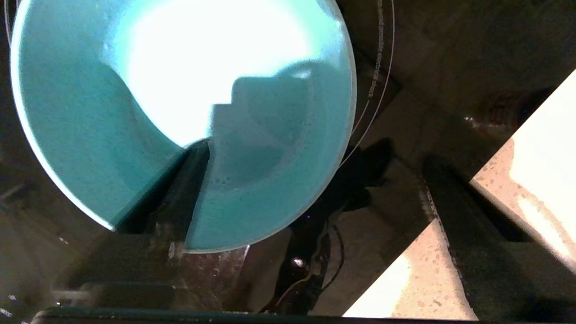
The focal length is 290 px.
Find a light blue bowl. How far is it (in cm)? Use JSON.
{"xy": [146, 75], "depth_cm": 13.6}
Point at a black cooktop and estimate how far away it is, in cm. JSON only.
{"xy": [465, 62], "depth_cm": 15.0}
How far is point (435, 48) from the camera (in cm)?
14.8
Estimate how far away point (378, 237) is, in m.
0.170
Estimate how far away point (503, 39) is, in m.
0.148
